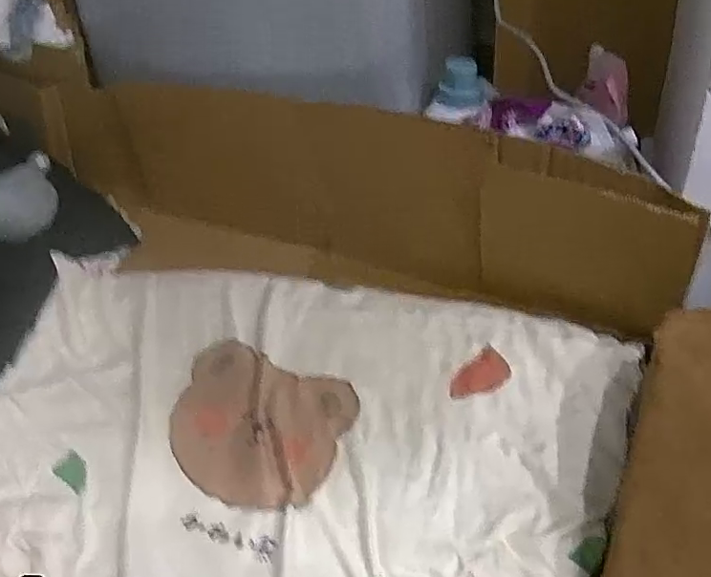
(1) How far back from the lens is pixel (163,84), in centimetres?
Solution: around 88.8 cm
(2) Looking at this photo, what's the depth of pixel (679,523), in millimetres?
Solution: around 562 mm
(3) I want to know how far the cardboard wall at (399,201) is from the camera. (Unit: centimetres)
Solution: around 86.1 cm
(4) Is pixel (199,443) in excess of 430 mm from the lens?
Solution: yep
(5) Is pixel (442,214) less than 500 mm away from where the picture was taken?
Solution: nope
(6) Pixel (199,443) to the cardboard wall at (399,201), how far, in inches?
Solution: around 14.6 in
